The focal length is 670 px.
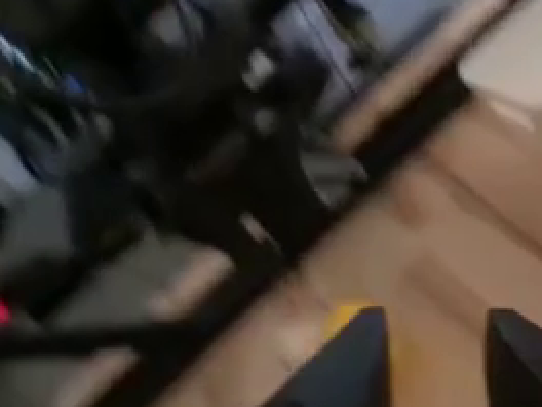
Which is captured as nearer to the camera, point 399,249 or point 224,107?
point 224,107

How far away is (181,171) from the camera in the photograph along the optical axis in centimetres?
40.1

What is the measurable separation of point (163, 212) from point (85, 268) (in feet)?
2.176

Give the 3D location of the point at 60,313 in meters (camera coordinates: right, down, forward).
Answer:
(-0.300, 0.161, 1.030)

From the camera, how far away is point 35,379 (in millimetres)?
853

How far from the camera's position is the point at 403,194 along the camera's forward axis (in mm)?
603

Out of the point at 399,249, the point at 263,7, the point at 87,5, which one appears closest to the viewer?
the point at 87,5

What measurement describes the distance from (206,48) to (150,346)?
353 millimetres

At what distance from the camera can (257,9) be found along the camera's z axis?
99.8 centimetres

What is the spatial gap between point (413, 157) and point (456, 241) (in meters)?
0.154

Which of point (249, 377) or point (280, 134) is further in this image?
point (249, 377)

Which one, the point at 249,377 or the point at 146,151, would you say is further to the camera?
the point at 249,377

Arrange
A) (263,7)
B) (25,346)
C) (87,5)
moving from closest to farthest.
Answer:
(87,5)
(25,346)
(263,7)

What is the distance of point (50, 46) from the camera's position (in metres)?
0.370

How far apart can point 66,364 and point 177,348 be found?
0.255m

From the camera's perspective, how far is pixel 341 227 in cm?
63.9

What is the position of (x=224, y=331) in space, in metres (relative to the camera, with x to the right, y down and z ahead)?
(-0.042, 0.123, 0.655)

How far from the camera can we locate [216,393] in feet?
1.944

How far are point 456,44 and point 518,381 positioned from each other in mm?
674

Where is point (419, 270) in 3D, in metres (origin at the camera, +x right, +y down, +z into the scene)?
(0.115, 0.052, 0.507)

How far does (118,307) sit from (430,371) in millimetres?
580

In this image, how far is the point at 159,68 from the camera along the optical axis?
40.0cm

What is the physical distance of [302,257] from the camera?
2.139 ft
